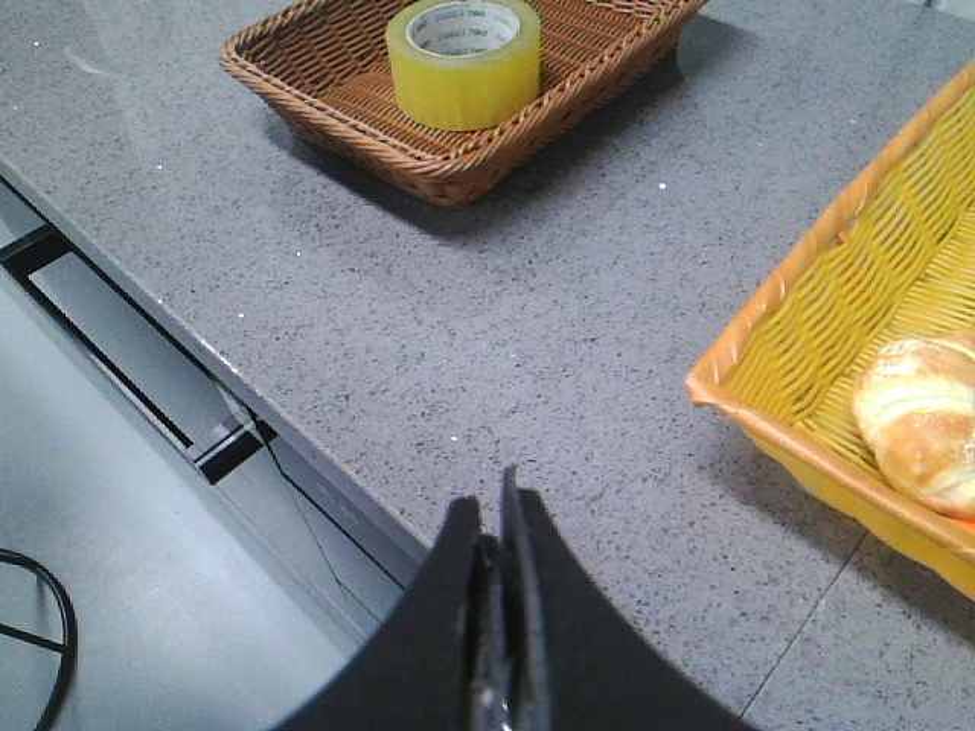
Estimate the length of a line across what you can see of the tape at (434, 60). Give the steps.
Real span ≈ 10.4 cm
Edges: (392, 65), (540, 65)
Apparent span = 540 - 392 = 148 px
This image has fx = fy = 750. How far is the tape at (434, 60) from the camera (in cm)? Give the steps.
Distance = focal length * real span / apparent span = 750 * 10.4 / 148 = 52.7 cm
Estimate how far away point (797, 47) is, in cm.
60.8
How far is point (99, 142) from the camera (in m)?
0.59
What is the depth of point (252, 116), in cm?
59.8
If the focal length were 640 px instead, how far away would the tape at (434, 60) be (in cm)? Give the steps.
Distance = focal length * real span / apparent span = 640 * 10.4 / 148 = 45.0 cm
